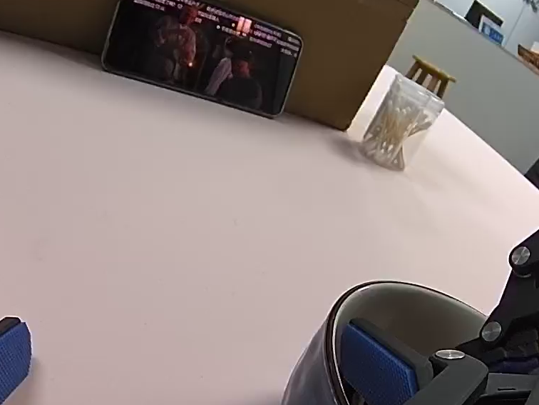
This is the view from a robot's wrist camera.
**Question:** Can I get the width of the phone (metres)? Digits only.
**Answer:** 0.073

